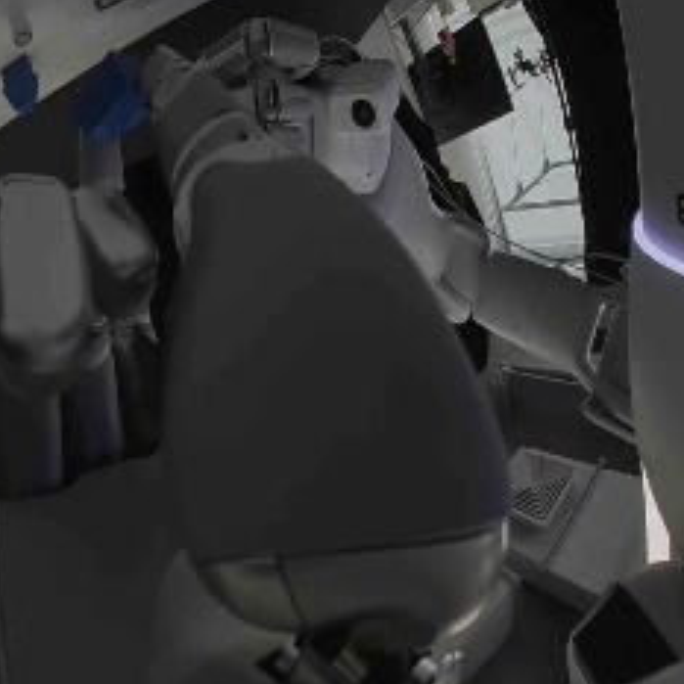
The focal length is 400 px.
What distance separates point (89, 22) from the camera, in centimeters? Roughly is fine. 15 cm
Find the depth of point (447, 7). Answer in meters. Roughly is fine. 1.49 m
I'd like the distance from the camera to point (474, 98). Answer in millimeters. 1670 mm
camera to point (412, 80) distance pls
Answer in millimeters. 1784 mm
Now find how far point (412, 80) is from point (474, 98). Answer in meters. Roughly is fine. 0.31 m
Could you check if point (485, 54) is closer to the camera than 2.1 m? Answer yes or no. yes
